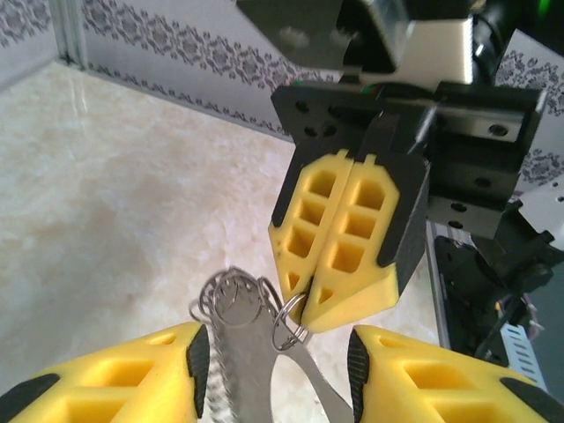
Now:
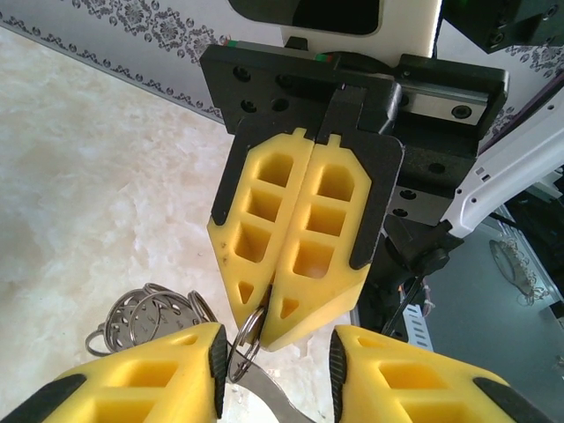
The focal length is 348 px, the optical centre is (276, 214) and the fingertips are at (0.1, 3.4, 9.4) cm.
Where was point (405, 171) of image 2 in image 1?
[453, 185]
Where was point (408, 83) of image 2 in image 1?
[446, 106]
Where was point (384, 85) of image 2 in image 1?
[417, 111]
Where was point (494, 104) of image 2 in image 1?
[530, 122]
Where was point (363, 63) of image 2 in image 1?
[405, 91]
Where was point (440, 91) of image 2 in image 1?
[476, 112]
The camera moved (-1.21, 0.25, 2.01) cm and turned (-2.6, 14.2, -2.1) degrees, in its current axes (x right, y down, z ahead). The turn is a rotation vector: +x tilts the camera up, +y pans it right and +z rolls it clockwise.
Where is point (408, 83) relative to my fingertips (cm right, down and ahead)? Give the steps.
In image 1: (446, 106)
Lens distortion: small
Without the rotation = (446, 106) rotated by (2.6, -14.2, 2.1) degrees = (354, 103)
Disparity in x = 354 - 408 = -54 px
Pixels from centre = 354 - 276 = 78 px
Depth = (focal length * move right - pixels from centre * move ahead) / disparity = (348 * (-1.21) - 78 * 2.01) / (-54) = (-421.08 - 156.78) / (-54) = -577.86 / (-54) = 10.7 cm
Right of the camera = (x - centre x) * depth / focal length = (408 - 276) * 10.7 / 348 = 4.1 cm
Down from the camera = (y - centre y) * depth / focal length = (83 - 214) * 10.7 / 348 = -4.0 cm
Offset = (right, down, depth) - fingertips = (4.1, -4.0, 10.7) - (0.1, 3.4, 9.4) = (4.0, -7.4, 1.3) cm
Is that point where the fingertips would close? no
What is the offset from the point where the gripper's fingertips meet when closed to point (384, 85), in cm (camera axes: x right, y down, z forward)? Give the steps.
In image 1: (417, 111)
Lens distortion: small
Without the rotation = (417, 111) rotated by (2.6, -14.2, 2.1) degrees = (329, 104)
Disparity in x = 329 - 384 = -55 px
Pixels from centre = 329 - 276 = 53 px
Depth = (focal length * move right - pixels from centre * move ahead) / disparity = (348 * (-1.21) - 53 * 2.01) / (-55) = (-421.08 - 106.53) / (-55) = -527.61 / (-55) = 9.6 cm
Right of the camera = (x - centre x) * depth / focal length = (384 - 276) * 9.6 / 348 = 3.0 cm
Down from the camera = (y - centre y) * depth / focal length = (85 - 214) * 9.6 / 348 = -3.6 cm
Offset = (right, down, depth) - fingertips = (3.0, -3.6, 9.6) - (0.1, 3.4, 9.4) = (2.9, -7.0, 0.2) cm
Is that point where the fingertips would close? no
